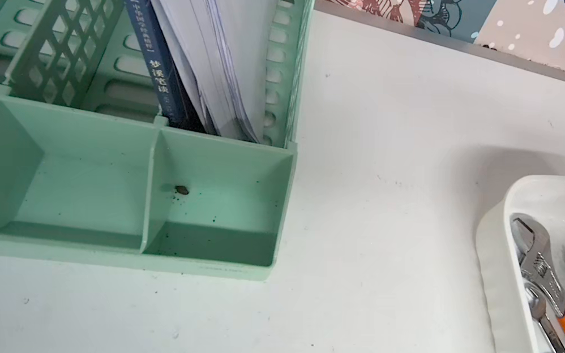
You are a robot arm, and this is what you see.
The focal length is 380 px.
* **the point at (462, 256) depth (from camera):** 33.8 centimeters
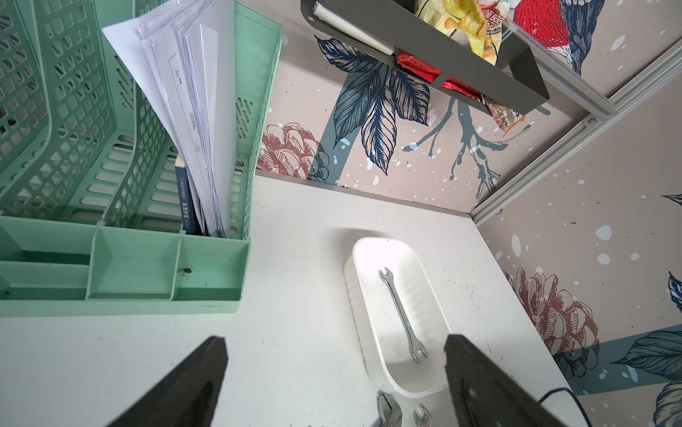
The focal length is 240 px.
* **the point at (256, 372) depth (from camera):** 32.8 centimeters
